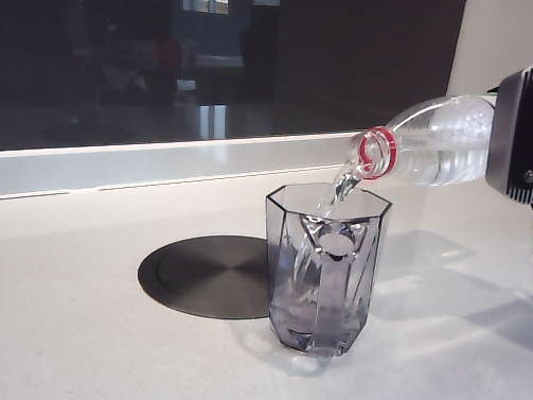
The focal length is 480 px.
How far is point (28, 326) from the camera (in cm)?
35.3
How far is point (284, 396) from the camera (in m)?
0.294
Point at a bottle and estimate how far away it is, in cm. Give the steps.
Pixel: (436, 143)
Endpoints: (416, 106), (416, 183)
Size in pixels = 183 − 106 = 77 px
Physical size ≈ 4.9 cm
Distance from the camera = focal length × physical size / size in pixels = 480 × 4.9 / 77 = 30.5 cm
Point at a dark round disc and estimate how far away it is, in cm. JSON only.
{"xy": [206, 276], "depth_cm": 43.5}
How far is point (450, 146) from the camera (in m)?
0.309
